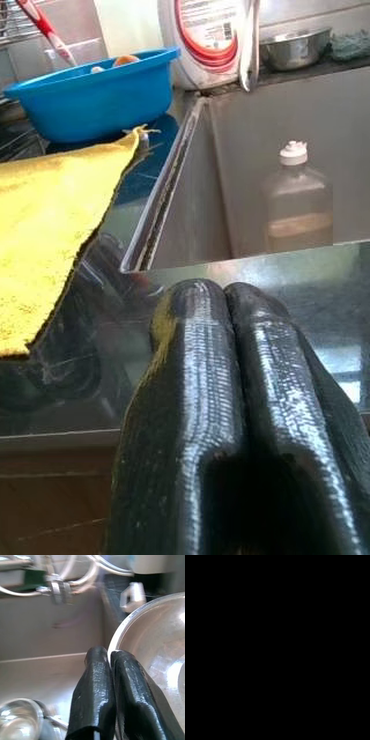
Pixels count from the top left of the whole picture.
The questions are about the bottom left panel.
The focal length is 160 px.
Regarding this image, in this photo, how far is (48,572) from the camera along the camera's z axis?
401 millimetres

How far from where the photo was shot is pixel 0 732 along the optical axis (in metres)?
0.34

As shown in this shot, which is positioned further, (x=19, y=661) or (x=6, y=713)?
(x=19, y=661)

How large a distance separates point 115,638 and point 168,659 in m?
0.07

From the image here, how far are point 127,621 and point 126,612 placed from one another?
155 mm

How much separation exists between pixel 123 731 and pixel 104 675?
0.080 feet

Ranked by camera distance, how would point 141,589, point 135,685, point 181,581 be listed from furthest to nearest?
point 141,589
point 181,581
point 135,685

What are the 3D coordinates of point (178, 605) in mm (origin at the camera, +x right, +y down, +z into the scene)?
(79, -39, 143)

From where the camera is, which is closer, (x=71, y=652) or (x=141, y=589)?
(x=141, y=589)

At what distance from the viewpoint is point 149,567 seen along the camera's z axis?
0.30 metres

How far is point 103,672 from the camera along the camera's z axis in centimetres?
6.8

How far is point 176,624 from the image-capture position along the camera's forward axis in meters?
0.15

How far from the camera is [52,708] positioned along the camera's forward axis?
40.6 centimetres

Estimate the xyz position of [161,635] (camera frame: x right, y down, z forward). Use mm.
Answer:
(65, -11, 147)

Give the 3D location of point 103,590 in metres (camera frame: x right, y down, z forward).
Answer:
(0.027, -0.141, 0.382)

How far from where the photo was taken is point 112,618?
11.31 inches

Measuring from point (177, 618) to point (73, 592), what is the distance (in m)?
0.20

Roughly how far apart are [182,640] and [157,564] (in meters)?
0.20

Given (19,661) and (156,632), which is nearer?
(156,632)

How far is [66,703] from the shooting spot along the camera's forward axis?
0.41 metres

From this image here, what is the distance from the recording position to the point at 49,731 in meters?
0.36

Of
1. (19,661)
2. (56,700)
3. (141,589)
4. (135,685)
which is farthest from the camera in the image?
(19,661)

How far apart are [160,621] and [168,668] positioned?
43 millimetres
